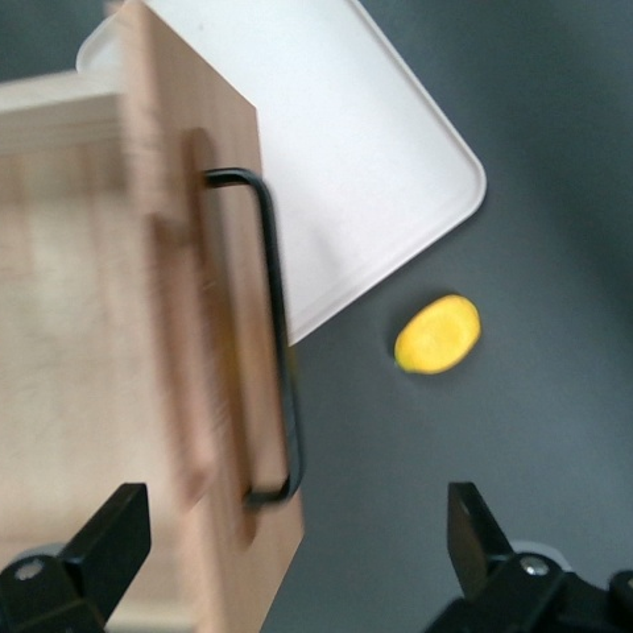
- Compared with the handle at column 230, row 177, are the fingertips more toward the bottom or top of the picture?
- Bottom
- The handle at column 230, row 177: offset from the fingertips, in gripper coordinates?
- Left 3.0 centimeters, then up 10.4 centimeters, then forward 7.1 centimeters
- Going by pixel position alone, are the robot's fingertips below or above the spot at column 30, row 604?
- Above
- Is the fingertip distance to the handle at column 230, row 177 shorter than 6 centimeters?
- Nope
